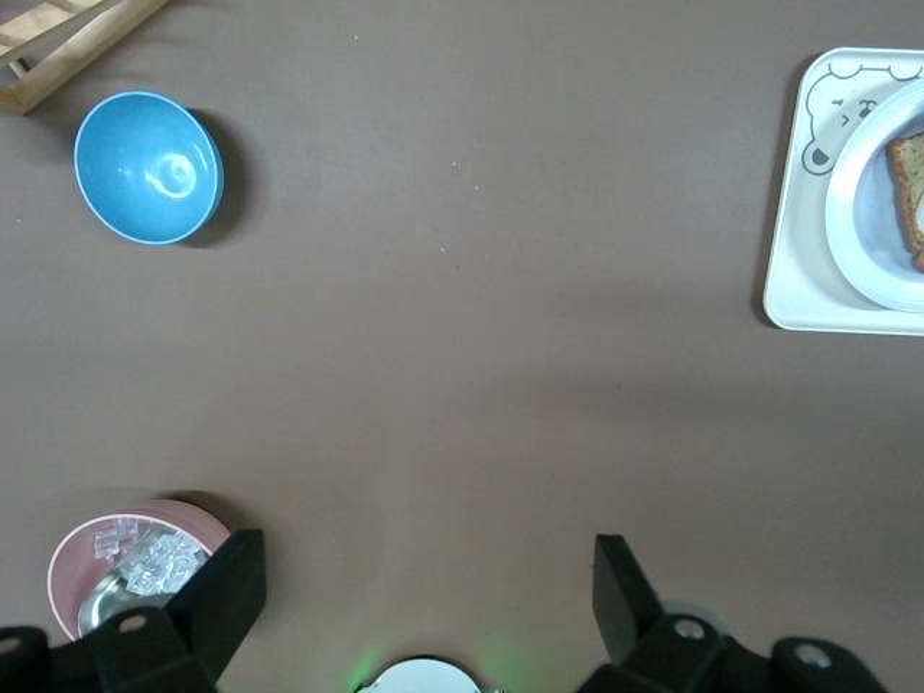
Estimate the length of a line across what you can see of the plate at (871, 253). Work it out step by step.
True size ≈ 18.4 cm
Edges: (874, 111), (874, 301)
Size in the image = 301 − 111 = 190 px
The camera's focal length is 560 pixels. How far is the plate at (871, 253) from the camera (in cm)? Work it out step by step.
Depth = focal length × true size ÷ size in the image = 560 × 18.4 ÷ 190 = 54.2 cm
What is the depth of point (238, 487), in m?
0.641
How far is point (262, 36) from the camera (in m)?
0.529
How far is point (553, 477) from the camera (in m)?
0.630
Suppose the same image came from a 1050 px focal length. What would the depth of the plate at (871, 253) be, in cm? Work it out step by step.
Depth = focal length × true size ÷ size in the image = 1050 × 18.4 ÷ 190 = 101.7 cm
